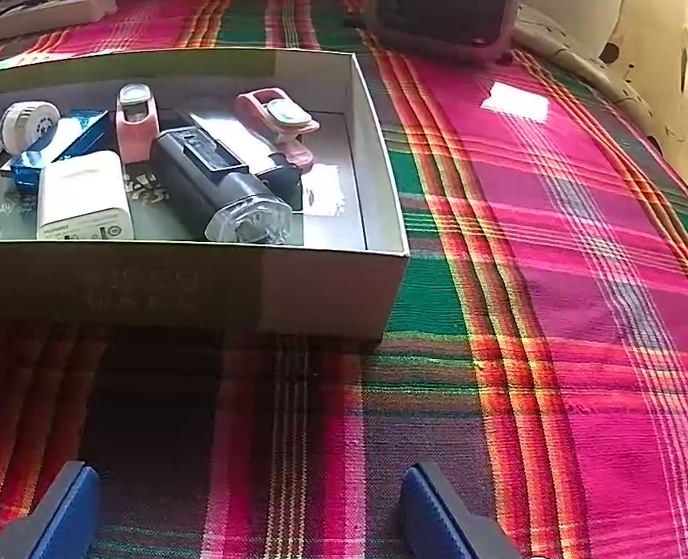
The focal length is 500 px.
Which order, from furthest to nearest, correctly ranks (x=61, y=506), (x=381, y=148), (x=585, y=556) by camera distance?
1. (x=381, y=148)
2. (x=585, y=556)
3. (x=61, y=506)

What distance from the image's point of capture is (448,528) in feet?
0.285

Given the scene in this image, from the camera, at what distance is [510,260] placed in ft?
0.624

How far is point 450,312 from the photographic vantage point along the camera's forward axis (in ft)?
0.544

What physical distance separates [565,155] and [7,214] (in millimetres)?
294

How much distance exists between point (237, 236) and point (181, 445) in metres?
0.069

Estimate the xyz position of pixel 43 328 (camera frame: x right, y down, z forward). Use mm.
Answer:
(-94, 14, 136)

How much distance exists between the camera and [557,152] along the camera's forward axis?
0.272 m

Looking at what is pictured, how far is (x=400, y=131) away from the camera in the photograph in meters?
0.254

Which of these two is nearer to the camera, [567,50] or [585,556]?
[585,556]

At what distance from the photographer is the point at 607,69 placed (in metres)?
0.425

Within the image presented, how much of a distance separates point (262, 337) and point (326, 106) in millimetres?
147

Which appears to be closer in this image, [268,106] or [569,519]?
[569,519]

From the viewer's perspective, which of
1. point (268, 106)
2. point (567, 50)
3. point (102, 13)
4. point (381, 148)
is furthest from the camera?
point (567, 50)

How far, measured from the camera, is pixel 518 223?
210mm

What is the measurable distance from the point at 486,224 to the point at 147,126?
0.147m

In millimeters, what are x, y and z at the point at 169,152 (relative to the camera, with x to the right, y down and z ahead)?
(-64, -50, 176)

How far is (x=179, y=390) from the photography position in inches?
5.12

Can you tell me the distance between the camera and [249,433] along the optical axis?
12.4 cm

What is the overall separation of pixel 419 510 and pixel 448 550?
0.70 inches

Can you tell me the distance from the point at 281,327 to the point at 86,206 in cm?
7.6

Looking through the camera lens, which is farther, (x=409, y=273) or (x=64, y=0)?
(x=64, y=0)

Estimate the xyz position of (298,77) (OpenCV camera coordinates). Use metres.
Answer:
(-0.019, -0.101, 0.234)
